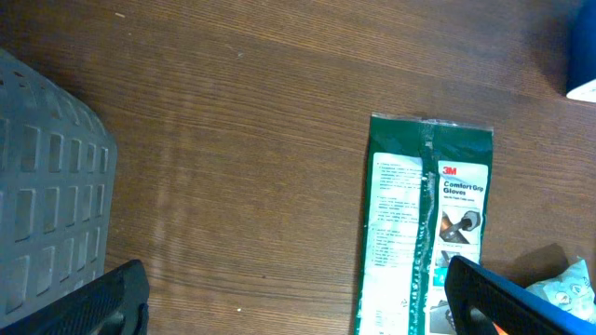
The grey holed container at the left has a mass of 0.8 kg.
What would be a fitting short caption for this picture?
Packaged work gloves on a wooden surface
Measure the straight-line distance from pixel <502, 96> to pixel <351, 178>. Use centimetres. Roughly is fine.
20
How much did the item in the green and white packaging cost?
The photo doesn't show a price, so I can't tell what it cost.
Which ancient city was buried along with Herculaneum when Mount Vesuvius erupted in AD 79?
Pompeii was buried in that eruption.
Please compute the straight-line distance between the table at <233, 140> and pixel <124, 47>. Use centimetres. Roughly is fine.
15
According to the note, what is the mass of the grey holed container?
0.8 kg
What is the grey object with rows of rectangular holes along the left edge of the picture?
A plastic basket or bin
